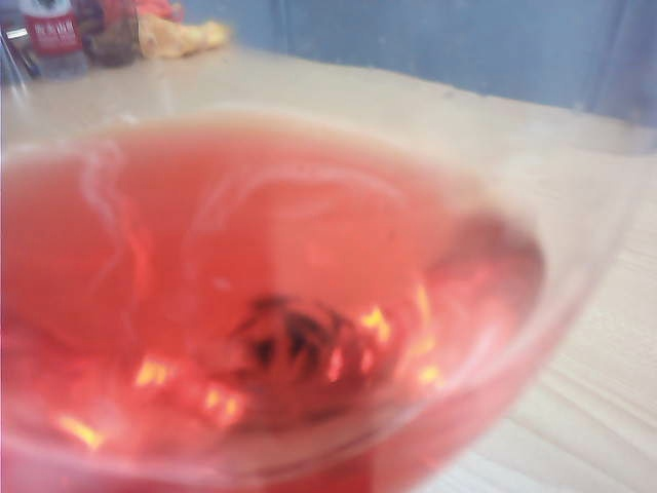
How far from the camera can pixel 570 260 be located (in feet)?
0.94

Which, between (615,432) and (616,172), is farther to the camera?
(616,172)

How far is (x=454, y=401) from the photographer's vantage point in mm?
197

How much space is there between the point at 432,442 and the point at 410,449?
1.1 centimetres

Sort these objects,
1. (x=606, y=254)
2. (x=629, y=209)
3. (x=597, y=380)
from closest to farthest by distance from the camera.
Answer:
(x=597, y=380)
(x=606, y=254)
(x=629, y=209)

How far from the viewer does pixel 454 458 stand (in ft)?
0.61

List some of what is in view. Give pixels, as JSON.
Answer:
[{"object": "bottle", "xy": [51, 37]}]

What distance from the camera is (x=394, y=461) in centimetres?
17.5

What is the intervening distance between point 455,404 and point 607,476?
0.200ft

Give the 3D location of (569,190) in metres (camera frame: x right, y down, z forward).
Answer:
(0.183, -0.042, 0.365)

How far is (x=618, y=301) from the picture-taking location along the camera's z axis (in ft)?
0.87

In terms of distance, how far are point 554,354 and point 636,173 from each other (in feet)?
0.84

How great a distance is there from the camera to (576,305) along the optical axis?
0.26 meters

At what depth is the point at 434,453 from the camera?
0.18 m

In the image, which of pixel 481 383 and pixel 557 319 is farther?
pixel 557 319

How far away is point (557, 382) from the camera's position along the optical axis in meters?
0.22

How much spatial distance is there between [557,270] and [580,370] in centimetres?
7.0

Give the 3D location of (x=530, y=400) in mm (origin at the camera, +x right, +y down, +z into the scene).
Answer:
(88, 69, 210)
